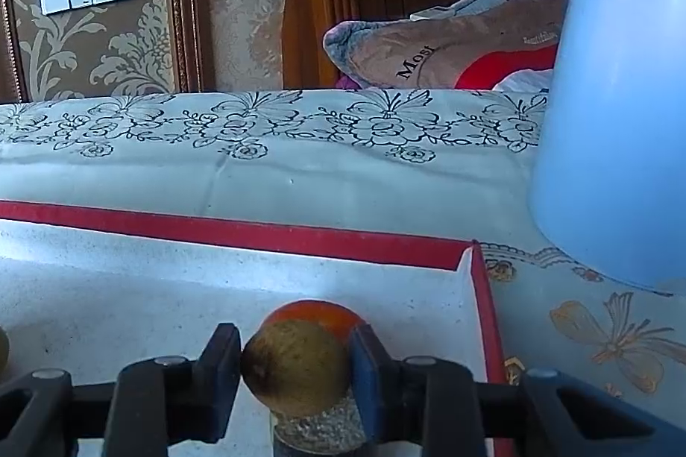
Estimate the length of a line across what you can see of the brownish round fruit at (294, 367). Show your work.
True size ≈ 2.3 cm
Edge pixels: (261, 401), (330, 332)
Apparent size = √((330 − 261)² + (401 − 332)²) = 98 px
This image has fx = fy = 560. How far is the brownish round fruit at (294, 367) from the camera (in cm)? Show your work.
Depth = focal length × true size / apparent size = 560 × 2.3 / 98 = 13.1 cm
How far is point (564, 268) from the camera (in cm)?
26.4
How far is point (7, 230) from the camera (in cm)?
27.3
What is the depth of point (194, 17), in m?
0.962
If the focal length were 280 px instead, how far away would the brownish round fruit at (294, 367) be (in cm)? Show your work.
Depth = focal length × true size / apparent size = 280 × 2.3 / 98 = 6.6 cm
